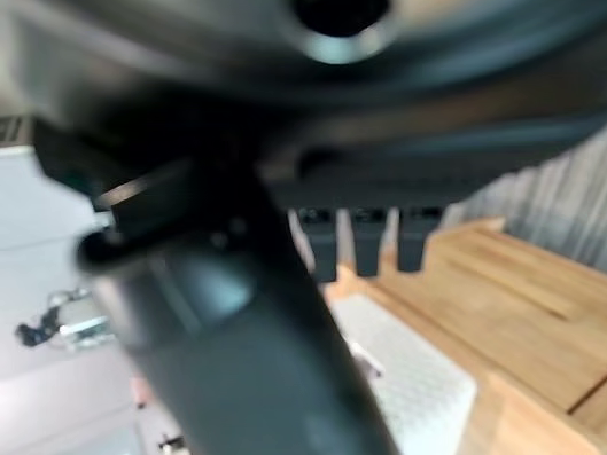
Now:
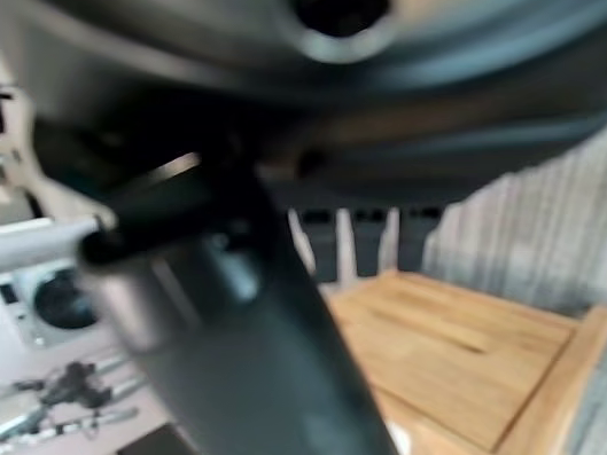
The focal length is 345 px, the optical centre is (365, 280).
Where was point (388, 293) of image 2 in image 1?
[466, 246]
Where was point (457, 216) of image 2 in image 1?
[560, 169]
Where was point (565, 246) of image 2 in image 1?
out of view
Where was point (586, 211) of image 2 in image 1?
out of view
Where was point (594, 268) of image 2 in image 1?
out of view
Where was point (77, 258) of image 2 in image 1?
on the gripper
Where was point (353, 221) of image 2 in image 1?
on the gripper
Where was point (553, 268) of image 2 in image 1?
out of view
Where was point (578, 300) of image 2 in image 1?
out of view
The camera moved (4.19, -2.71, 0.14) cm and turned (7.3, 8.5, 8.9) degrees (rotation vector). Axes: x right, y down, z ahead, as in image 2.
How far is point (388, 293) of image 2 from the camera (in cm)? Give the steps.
Match in image 1: (466, 246)
Lens distortion: small
With the camera's turn undone = (466, 246) rotated by (-7.3, -8.5, -8.9) degrees = (409, 280)
Disparity in x = 409 - 388 = 21 px
Pixels from centre = 409 - 365 = 44 px
Depth = (focal length × move right - pixels from centre × move ahead) / disparity = (345 × 4.19 - 44 × 0.14) / 21 = (1445.55 - 6.16) / 21 = 1439.39 / 21 = 68.5 cm
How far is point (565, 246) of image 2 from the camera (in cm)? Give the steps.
Match in image 1: out of view, so can't triangulate
Depth by eye ≈ 61.1 cm
